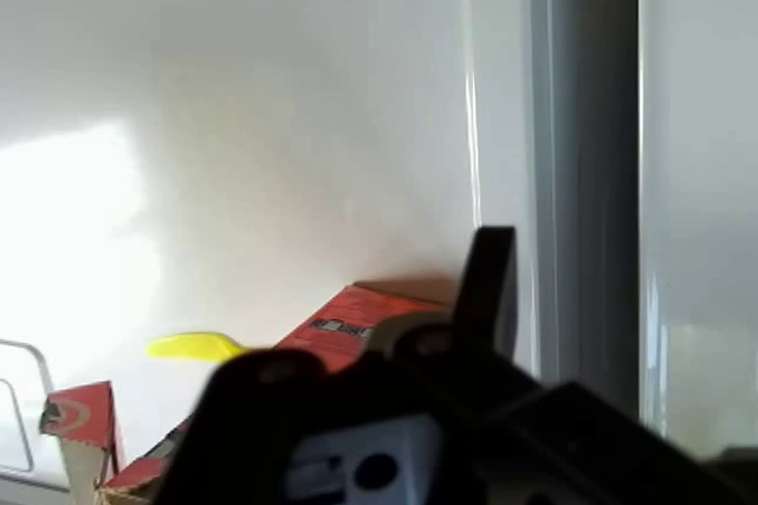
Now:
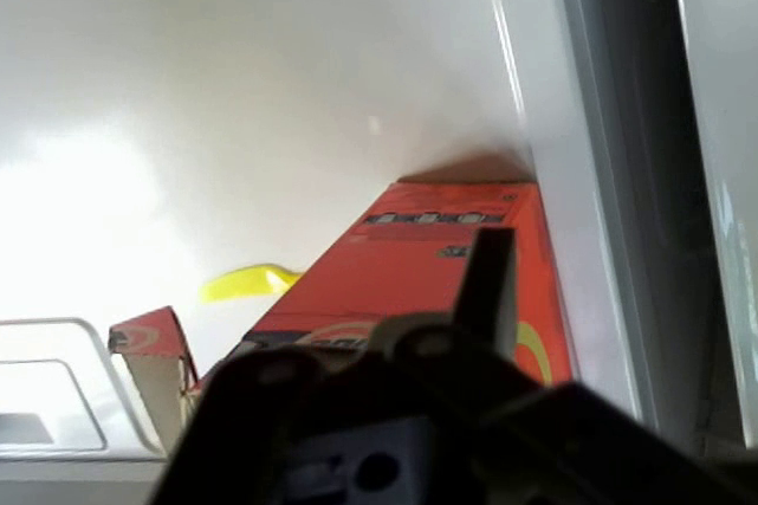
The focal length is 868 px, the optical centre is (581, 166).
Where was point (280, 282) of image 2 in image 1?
[227, 351]
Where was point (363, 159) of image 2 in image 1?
[324, 258]
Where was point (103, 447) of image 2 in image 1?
[29, 469]
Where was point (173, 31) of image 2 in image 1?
[171, 107]
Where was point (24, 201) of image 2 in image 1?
[1, 228]
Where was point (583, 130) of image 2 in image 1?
[532, 275]
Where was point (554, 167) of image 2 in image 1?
hidden
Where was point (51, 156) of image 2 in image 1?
[35, 193]
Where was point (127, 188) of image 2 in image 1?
[100, 237]
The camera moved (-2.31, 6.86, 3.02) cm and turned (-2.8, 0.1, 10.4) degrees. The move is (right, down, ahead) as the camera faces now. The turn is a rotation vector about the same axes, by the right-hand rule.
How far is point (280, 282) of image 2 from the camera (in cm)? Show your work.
In image 1: (227, 351)
Lens distortion: small
With the camera's turn undone = (227, 351) rotated by (2.8, -0.1, -10.4) degrees = (264, 368)
Shift in y = 368 - 282 = 86 px
Pixels from centre = 368 - 166 = 202 px
Depth = (focal length * move down - pixels from centre * move ahead) / shift = (868 * 6.86 - 202 * 3.02) / 86 = (5954.48 - 610.04) / 86 = 5344.44 / 86 = 62.1 cm
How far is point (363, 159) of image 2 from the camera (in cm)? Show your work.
In image 1: (324, 258)
Lens distortion: small
With the camera's turn undone = (324, 258) rotated by (2.8, -0.1, -10.4) degrees = (341, 260)
Shift in y = 260 - 159 = 101 px
Pixels from centre = 260 - 166 = 94 px
Depth = (focal length * move down - pixels from centre * move ahead) / shift = (868 * 6.86 - 94 * 3.02) / 101 = (5954.48 - 283.88) / 101 = 5670.6 / 101 = 56.1 cm
